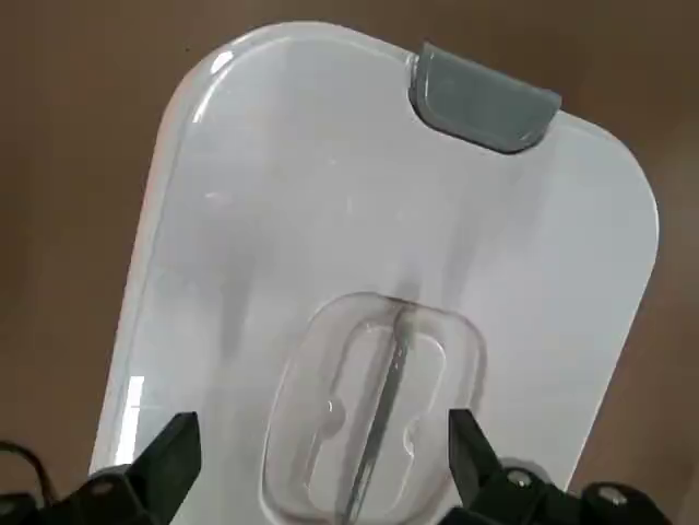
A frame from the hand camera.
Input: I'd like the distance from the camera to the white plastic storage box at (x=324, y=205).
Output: 6.9 inches from the camera.
